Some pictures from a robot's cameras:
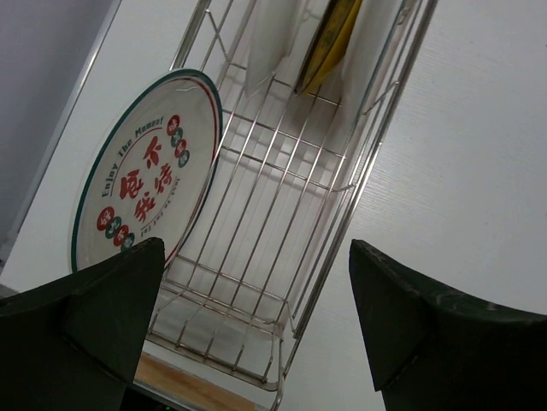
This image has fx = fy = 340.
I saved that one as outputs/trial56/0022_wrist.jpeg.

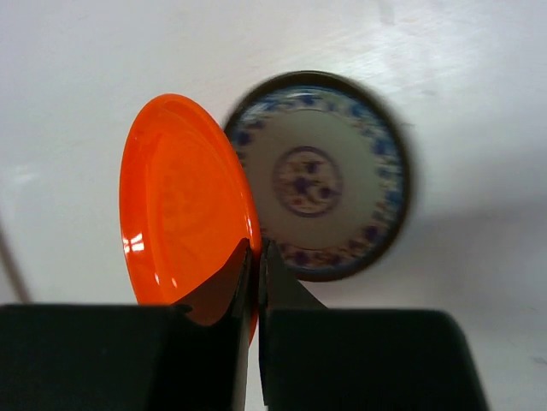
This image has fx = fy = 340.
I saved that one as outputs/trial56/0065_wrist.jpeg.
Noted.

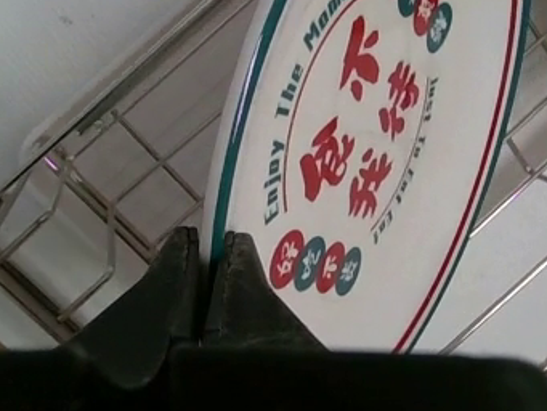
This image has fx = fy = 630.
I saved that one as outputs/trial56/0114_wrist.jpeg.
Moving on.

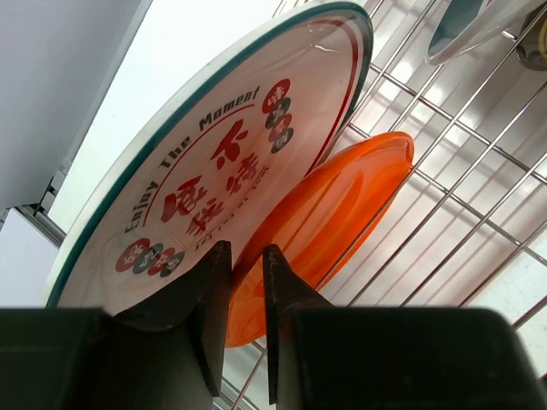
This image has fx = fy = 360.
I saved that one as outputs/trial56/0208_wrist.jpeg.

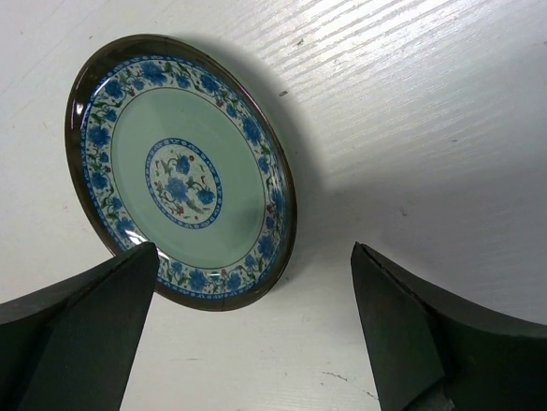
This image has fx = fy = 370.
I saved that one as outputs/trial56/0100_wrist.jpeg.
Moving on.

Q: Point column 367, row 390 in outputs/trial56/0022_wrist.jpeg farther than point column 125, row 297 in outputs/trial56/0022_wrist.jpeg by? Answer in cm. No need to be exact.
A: ~28 cm
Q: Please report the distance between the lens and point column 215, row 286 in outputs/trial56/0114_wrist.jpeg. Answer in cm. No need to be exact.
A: ~11 cm
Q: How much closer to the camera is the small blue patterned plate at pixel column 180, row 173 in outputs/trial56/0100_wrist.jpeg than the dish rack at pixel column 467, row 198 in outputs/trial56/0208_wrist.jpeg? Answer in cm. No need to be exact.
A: 5 cm
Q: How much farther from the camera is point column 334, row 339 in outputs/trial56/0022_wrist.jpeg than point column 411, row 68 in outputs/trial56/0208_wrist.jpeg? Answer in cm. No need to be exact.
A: 15 cm
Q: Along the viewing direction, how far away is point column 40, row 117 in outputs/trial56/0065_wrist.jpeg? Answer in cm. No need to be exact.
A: ~38 cm
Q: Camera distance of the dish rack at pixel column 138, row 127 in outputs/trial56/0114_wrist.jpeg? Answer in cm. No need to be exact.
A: ~28 cm
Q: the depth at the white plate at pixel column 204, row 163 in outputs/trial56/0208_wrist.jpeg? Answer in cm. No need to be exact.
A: ~15 cm
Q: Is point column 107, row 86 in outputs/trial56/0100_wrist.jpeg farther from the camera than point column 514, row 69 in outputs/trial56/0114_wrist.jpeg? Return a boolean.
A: false
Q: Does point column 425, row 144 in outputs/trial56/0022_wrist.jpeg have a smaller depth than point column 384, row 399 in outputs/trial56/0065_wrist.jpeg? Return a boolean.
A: false
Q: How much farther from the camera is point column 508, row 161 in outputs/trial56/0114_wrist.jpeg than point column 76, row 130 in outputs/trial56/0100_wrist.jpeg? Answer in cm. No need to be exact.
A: 15 cm
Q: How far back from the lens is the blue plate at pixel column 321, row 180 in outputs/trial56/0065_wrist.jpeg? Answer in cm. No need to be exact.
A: ~25 cm
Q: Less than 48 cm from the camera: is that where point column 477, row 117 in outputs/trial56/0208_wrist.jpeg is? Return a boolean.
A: true
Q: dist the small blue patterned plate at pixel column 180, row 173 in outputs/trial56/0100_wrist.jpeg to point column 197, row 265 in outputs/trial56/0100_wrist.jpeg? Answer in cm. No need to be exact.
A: ~6 cm
